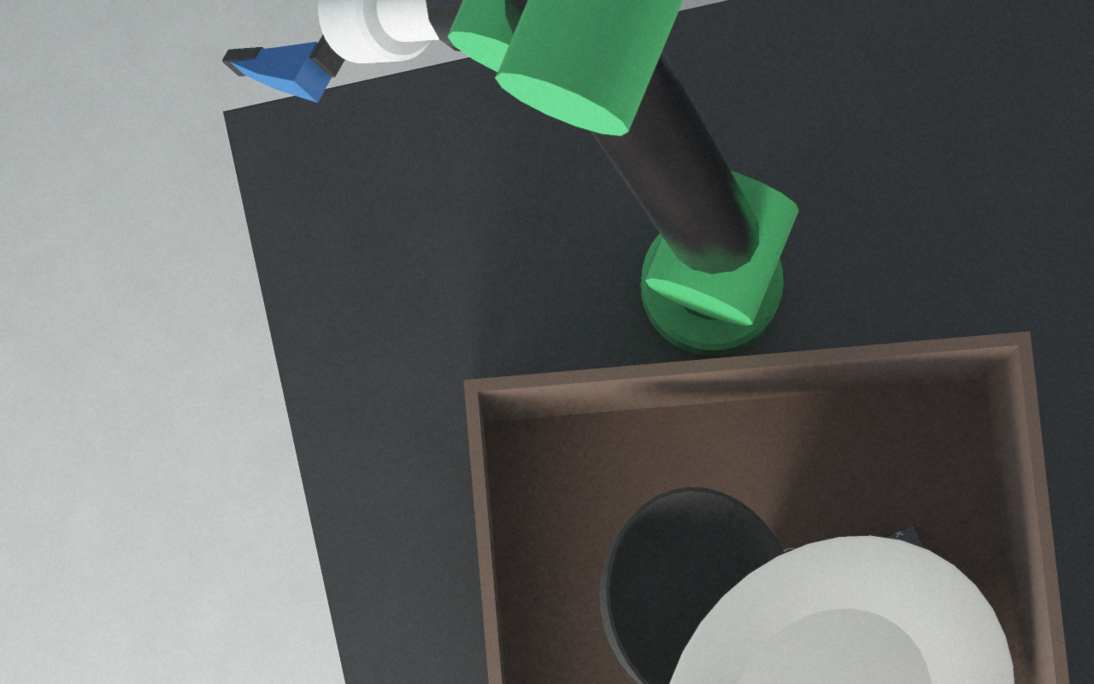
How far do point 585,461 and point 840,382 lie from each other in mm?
203

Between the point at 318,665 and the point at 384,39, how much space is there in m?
1.290

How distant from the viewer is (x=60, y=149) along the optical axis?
319.1cm

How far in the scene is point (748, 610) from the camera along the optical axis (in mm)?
2098

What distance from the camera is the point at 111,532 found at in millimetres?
3129

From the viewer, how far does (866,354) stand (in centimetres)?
215.4

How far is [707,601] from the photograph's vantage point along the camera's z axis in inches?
86.75

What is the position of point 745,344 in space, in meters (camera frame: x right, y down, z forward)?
(0.150, 0.002, 2.307)

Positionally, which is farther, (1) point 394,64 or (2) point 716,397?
(1) point 394,64

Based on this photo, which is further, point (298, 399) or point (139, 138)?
point (139, 138)

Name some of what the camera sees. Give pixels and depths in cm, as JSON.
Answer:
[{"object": "bowl", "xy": [676, 574], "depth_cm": 219.6}]

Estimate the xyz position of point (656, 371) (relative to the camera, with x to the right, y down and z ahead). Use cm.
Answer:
(7.7, 2.1, 215.2)

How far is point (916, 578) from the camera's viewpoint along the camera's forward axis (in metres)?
2.133

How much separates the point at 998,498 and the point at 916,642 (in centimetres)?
19.4

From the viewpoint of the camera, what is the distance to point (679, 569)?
2.198 m

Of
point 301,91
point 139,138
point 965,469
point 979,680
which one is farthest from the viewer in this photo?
point 139,138

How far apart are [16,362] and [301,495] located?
32.6 cm

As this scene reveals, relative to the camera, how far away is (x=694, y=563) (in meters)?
2.203
